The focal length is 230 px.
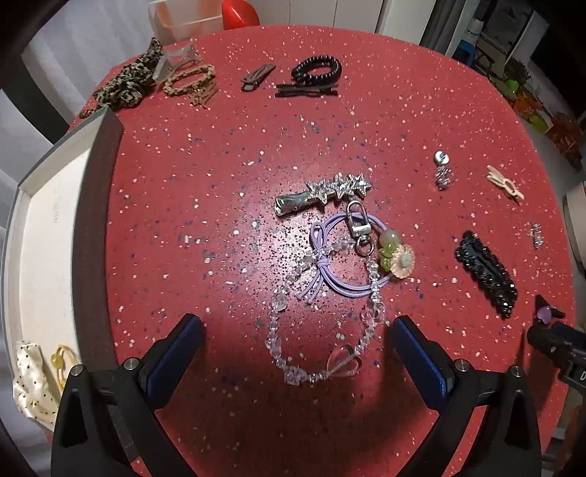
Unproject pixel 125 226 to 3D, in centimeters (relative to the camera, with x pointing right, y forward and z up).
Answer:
(-12.4, 13.1, 1.6)

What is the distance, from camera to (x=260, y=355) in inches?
4.45

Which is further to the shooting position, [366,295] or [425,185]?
[425,185]

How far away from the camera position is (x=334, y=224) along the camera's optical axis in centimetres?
13.3

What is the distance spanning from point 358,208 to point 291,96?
0.120 metres

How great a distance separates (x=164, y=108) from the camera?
16.4 centimetres

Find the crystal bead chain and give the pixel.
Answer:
[293, 330]

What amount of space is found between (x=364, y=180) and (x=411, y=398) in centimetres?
14.7

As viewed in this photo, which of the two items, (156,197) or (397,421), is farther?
(156,197)

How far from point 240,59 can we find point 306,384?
1.030ft

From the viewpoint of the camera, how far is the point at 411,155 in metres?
0.152

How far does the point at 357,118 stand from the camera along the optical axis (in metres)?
0.160

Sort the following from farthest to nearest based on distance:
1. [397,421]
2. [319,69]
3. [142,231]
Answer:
[319,69]
[142,231]
[397,421]

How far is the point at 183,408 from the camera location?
10.1 cm

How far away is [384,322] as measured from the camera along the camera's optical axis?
4.69 inches

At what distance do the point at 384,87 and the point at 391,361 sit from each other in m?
0.245

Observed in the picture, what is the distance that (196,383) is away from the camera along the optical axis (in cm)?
10.6

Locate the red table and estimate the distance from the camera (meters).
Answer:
[205, 176], 0.141 meters

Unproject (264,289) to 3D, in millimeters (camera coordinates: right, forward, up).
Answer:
(-17, 123, -22)

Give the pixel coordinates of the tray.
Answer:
(44, 228)
